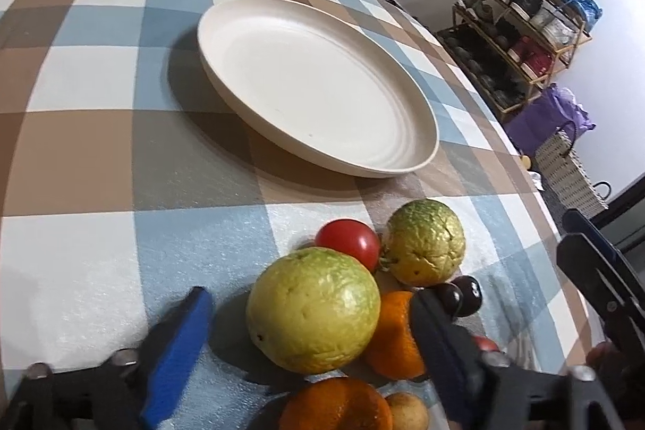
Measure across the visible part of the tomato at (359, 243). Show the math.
Real span ≈ 3.2 cm
Edge pixels: (323, 226), (379, 253)
Apparent span = √((379 − 323)² + (253 − 226)²) = 62 px
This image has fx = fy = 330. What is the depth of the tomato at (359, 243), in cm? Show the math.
Depth = focal length × real span ÷ apparent span = 330 × 3.2 ÷ 62 = 17.0 cm
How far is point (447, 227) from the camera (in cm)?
17.4
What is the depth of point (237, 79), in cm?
22.6
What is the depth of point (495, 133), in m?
0.459
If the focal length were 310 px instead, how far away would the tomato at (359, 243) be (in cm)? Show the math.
Depth = focal length × real span ÷ apparent span = 310 × 3.2 ÷ 62 = 16.0 cm
